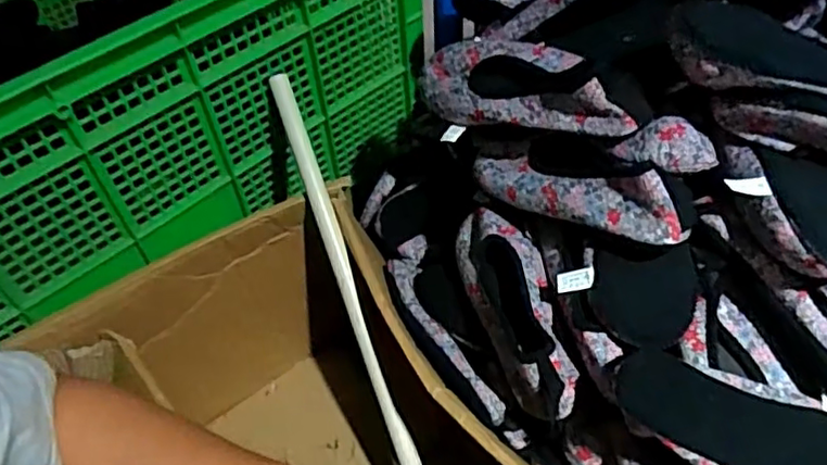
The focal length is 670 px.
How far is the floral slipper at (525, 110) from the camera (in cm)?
67.3
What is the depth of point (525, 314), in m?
0.64
